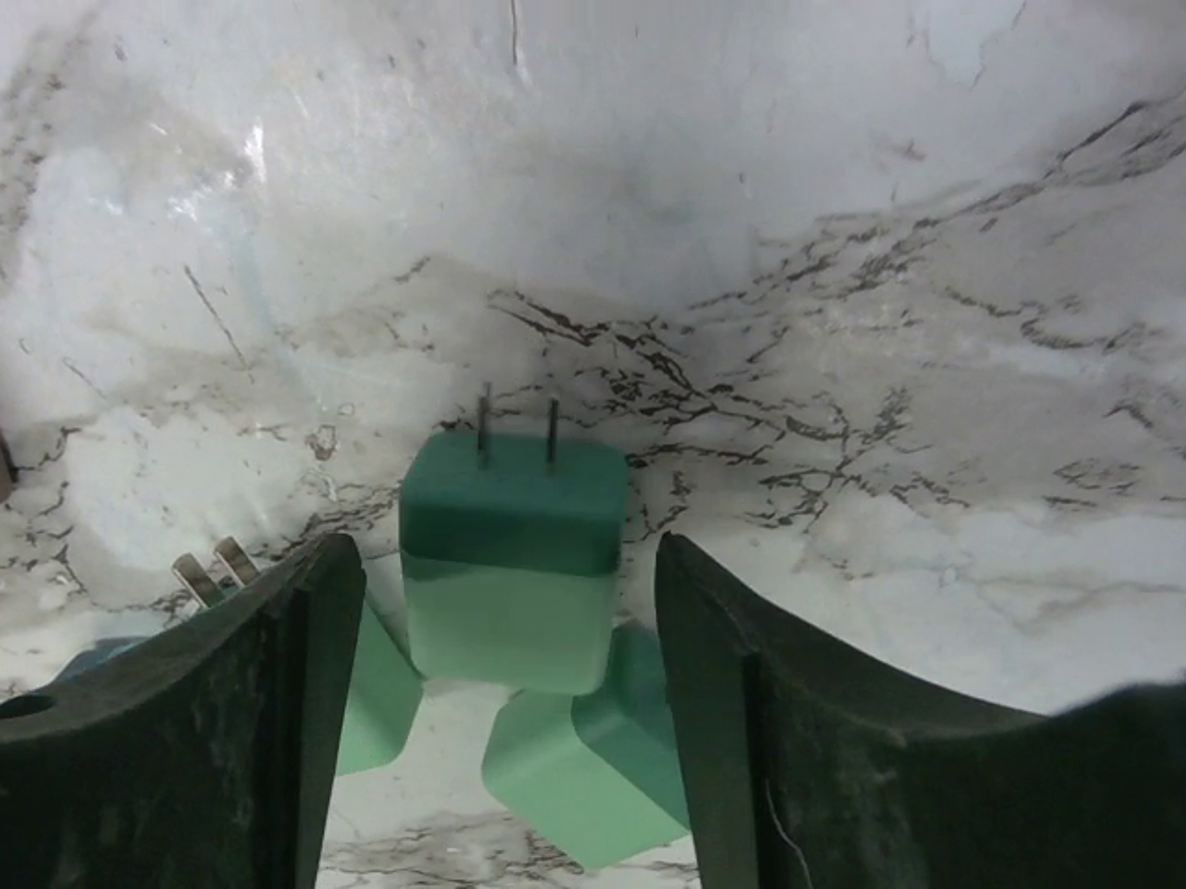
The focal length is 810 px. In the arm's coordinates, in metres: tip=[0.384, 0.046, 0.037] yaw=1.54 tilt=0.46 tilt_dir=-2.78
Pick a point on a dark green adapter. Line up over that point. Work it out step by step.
Dark green adapter: at (510, 499)
Where the gripper would land: (506, 551)
Gap right in the image ≈ 0.002 m
Gap up in the image ≈ 0.013 m
Image right, in the arm's axes = (cos(yaw), sin(yaw)) = (cos(1.54), sin(1.54)) = (0.031, 1.000)
Image up, in the arm's axes = (-sin(yaw), cos(yaw)) = (-1.000, 0.031)
Move = gap right × image right + gap up × image up = 0.002 × (0.031, 1.000) + 0.013 × (-1.000, 0.031) = (-0.013, 0.002) m
Goal = tip + move = (0.384, 0.046) + (-0.013, 0.002) = (0.371, 0.048) m
Distance to move = √((-0.013)² + 0.002²) = 0.013 m
Already lined up (within 0.02 m)? 0.013 < 0.02, so yes
